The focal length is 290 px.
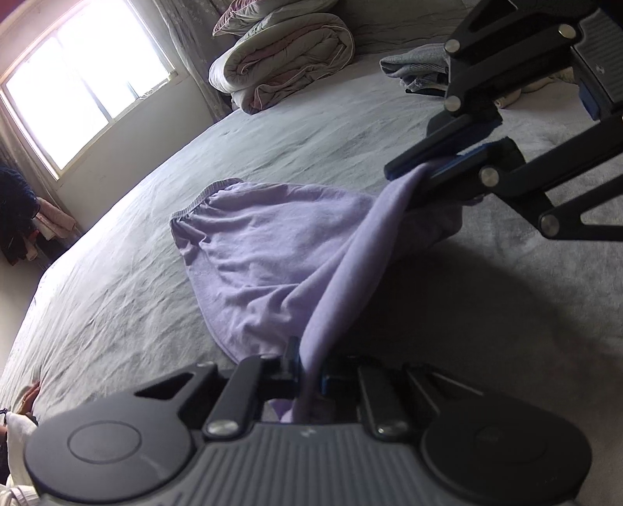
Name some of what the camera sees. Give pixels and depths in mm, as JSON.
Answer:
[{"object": "grey bed sheet", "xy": [117, 303], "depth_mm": 358}, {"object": "rolled quilt", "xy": [288, 66], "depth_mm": 827}]

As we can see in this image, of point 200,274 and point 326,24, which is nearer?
point 200,274

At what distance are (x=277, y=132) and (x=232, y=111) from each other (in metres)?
1.802

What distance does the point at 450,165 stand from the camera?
0.096 metres

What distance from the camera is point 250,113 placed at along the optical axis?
91.0 centimetres

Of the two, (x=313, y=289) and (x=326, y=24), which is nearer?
(x=313, y=289)

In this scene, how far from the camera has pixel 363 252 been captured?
113 millimetres

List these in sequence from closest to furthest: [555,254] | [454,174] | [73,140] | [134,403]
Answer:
[134,403] < [454,174] < [555,254] < [73,140]

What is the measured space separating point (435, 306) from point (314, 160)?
10.85 inches

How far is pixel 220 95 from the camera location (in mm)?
1879

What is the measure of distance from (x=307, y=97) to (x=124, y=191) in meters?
2.020

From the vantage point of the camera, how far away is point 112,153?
6.028 feet

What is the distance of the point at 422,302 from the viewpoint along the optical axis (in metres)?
0.155

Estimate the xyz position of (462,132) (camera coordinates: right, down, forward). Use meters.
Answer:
(0.058, -0.053, 0.089)

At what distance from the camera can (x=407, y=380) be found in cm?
9.0

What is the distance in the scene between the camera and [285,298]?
17.8 centimetres

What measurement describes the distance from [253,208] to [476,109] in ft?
0.808

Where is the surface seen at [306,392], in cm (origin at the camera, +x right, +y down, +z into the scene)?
(-0.1, 4.9, 11.4)
